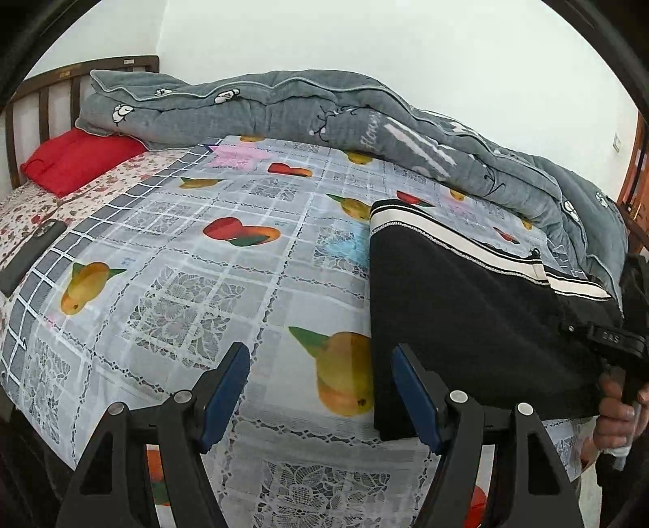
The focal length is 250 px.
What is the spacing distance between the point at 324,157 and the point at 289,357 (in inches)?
17.40

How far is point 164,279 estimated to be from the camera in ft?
0.583

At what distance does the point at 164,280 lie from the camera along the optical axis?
6.97 inches

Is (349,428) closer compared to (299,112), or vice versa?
(349,428)

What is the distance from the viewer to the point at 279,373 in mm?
144

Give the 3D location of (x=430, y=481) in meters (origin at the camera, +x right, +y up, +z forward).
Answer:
(0.068, -0.125, 0.107)

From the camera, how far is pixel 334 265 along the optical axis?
229 mm

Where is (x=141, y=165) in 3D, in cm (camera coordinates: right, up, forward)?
(-38.0, 24.8, 38.5)

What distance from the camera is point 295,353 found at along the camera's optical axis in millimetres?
156

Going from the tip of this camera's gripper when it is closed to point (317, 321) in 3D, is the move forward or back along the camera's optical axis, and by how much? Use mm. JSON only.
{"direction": "forward", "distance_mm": 48}

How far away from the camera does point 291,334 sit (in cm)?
16.6

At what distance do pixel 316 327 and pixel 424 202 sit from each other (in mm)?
371

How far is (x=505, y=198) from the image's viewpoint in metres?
0.466

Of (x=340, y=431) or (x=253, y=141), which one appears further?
(x=253, y=141)

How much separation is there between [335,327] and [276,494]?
119 mm

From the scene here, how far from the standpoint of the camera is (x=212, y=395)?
68 mm

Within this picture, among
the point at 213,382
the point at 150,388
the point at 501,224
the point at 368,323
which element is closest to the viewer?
the point at 213,382

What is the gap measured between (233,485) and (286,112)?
0.638 metres

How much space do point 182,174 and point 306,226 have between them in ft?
0.875

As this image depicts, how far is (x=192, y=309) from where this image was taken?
0.164m

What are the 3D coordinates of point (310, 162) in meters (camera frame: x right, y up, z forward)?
(-0.021, 0.236, 0.455)

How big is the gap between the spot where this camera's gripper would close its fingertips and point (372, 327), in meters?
0.049

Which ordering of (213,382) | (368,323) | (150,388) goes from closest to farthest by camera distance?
(213,382) → (150,388) → (368,323)

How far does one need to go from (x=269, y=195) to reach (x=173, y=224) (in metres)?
0.136

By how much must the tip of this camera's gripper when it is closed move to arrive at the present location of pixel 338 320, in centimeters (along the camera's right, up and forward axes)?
(1.3, 0.6, 5.2)

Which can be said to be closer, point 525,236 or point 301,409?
point 301,409

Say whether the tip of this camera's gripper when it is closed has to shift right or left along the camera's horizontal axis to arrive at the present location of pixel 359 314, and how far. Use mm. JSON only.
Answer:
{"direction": "right", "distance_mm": 30}
